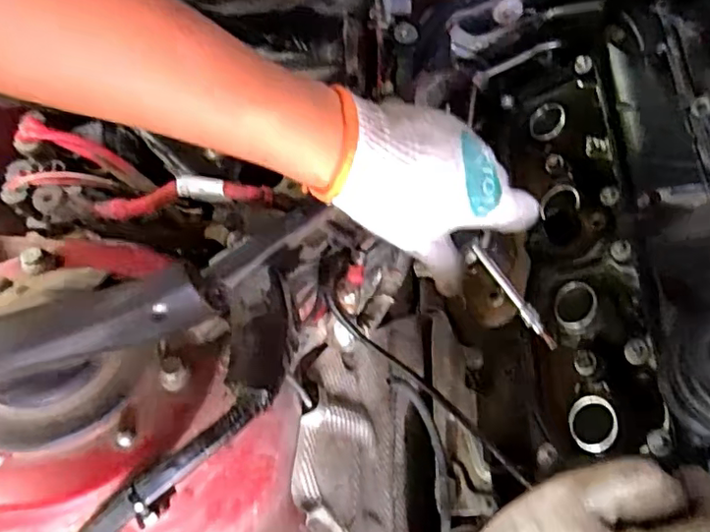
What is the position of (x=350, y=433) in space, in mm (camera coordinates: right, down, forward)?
(-2, 157, 554)

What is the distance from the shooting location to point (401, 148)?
34.6 centimetres

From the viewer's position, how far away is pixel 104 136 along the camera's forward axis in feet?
1.626

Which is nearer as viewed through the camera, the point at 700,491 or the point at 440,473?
the point at 700,491

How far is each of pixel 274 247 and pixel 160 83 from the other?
0.416ft

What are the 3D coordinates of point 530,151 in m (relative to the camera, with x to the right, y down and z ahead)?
(0.163, -0.105, 0.523)

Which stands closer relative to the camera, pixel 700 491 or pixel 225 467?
pixel 700 491

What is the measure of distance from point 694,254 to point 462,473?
263mm

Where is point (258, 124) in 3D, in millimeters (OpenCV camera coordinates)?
(-50, -75, 322)

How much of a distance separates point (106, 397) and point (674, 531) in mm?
319

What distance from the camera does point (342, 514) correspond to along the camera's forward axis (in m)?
0.530

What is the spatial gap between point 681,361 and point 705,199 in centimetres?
13.2

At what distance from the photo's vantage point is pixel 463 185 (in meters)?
0.359

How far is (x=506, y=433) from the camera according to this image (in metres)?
0.464

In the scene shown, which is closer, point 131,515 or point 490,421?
point 131,515

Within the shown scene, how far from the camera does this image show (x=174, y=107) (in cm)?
31.5

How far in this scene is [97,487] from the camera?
14.03 inches

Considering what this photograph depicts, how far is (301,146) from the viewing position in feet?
1.074

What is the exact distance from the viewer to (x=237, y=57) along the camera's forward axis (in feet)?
1.022

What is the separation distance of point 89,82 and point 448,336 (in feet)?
1.175

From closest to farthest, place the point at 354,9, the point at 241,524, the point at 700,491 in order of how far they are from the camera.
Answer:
the point at 700,491
the point at 241,524
the point at 354,9

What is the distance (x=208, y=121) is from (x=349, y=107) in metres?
0.077

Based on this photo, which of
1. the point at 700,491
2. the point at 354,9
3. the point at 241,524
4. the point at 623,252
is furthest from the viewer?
the point at 354,9
